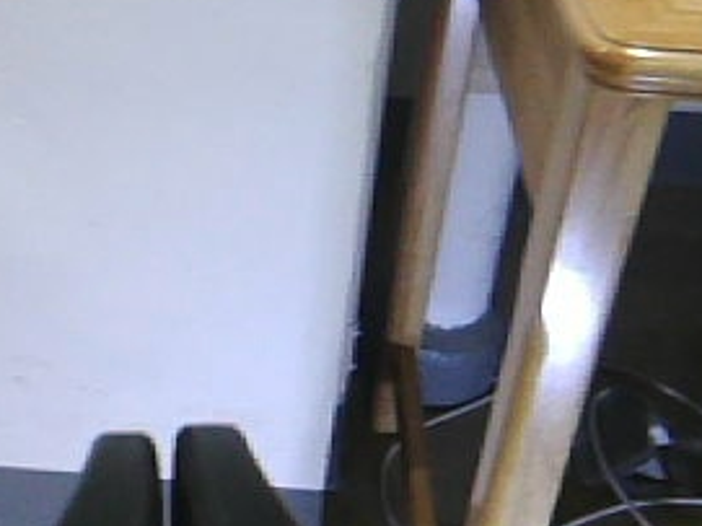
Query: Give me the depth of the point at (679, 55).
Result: 597 millimetres.
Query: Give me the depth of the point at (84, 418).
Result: 1139 millimetres.
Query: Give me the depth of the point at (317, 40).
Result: 909 millimetres.
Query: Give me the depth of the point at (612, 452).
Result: 1447 millimetres.
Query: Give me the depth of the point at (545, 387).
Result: 747 millimetres.
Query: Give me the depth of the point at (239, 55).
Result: 913 millimetres.
